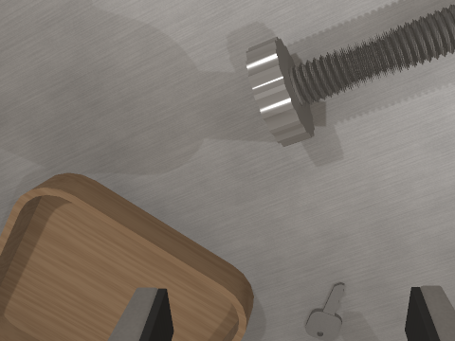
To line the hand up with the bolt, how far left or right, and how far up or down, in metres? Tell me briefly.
It needs 0.017 m to the right and 0.036 m up.
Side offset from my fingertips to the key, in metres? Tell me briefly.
Just about 0.023 m to the right.
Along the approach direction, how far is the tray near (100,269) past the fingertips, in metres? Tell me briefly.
The tray: 0.132 m.
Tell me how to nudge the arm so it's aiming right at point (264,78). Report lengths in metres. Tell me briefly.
Just 0.010 m to the left and 0.038 m up.
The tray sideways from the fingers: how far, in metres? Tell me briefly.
Close to 0.118 m to the left.
